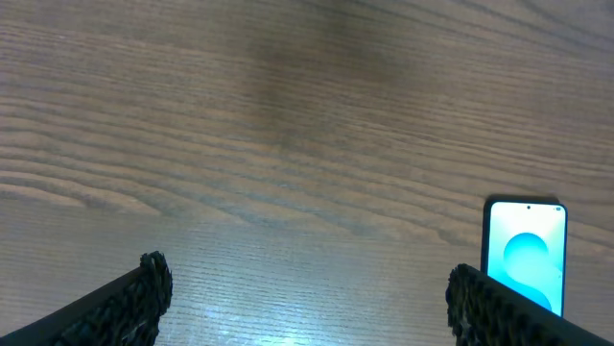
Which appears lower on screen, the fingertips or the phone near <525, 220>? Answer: The fingertips
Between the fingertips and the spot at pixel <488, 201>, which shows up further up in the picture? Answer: The spot at pixel <488, 201>
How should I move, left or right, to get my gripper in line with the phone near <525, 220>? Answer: Right
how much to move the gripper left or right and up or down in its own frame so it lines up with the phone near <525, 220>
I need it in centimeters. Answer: Right: 19.3 cm, down: 8.7 cm
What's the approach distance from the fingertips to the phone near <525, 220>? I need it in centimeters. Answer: 15.9 cm
